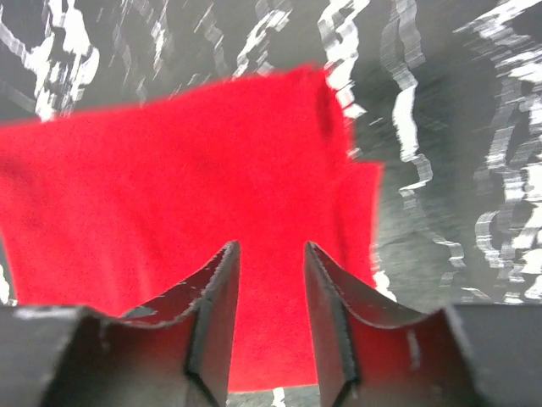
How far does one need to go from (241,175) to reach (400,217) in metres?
0.118

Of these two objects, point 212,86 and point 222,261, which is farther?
point 212,86

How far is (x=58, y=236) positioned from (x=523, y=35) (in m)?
0.363

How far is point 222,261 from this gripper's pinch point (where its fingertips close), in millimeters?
35

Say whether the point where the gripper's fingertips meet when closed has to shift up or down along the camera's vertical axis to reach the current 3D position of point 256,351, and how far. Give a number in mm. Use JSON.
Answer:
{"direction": "down", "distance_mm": 86}

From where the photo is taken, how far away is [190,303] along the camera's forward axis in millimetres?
81

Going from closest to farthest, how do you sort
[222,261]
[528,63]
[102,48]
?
[222,261] → [528,63] → [102,48]

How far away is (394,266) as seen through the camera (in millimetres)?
242

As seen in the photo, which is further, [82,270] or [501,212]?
[82,270]

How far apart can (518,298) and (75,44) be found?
14.78 inches

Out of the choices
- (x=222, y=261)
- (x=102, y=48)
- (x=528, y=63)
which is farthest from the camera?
(x=102, y=48)

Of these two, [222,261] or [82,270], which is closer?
[222,261]

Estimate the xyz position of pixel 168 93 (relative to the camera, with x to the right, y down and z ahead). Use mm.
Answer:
(-78, -84, 244)

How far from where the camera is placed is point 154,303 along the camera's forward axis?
81 millimetres

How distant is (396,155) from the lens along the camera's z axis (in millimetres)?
233

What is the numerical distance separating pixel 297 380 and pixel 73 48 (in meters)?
0.299

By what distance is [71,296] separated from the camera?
262 mm

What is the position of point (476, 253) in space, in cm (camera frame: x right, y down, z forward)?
(14.5, 3.3, 23.5)

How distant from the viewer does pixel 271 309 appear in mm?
243

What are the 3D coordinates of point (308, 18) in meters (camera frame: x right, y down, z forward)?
(0.024, -0.131, 0.229)

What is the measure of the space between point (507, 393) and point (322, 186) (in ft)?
0.693

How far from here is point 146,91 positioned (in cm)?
24.5

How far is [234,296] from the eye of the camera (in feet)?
0.427

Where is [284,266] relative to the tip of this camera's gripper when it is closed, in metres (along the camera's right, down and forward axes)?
(0.009, 0.024, 0.092)

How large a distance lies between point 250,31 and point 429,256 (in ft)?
0.676

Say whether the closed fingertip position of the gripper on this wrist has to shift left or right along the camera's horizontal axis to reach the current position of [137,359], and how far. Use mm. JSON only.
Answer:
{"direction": "left", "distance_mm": 18}

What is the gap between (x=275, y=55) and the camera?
0.768ft
